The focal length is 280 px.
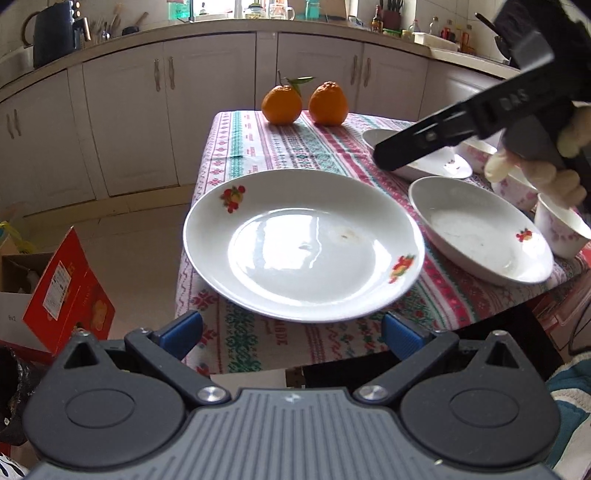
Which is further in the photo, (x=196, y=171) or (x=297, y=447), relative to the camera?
(x=196, y=171)

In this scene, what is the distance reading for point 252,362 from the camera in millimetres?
148

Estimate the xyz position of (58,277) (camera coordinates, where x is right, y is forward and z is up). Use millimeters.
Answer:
(-558, 477, -70)

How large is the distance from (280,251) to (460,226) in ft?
0.660

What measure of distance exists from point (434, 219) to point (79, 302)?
2.638ft

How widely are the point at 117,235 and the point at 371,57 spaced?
139.9 cm

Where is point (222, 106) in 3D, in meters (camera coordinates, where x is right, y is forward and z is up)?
(-0.290, 1.008, 0.588)

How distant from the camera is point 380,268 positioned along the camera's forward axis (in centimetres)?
20.5

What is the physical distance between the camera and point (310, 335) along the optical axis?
0.164 meters

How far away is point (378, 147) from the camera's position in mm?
143

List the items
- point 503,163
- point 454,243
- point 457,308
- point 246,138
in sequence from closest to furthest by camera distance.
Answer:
point 503,163 → point 457,308 → point 454,243 → point 246,138

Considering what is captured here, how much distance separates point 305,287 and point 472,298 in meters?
0.141

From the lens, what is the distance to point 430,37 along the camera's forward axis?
92.0 centimetres

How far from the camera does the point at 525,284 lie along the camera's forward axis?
0.532 feet

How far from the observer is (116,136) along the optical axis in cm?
94.5

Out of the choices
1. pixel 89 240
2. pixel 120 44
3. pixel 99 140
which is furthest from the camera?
pixel 89 240

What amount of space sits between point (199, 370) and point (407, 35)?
66.40 inches

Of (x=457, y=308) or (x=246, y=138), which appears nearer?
(x=457, y=308)

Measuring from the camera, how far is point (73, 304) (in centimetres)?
53.3

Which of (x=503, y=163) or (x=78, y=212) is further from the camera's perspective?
(x=78, y=212)

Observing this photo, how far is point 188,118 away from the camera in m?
1.002

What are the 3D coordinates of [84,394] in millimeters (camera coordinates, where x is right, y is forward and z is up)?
(-51, 45, -35)

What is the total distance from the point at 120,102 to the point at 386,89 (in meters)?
1.186
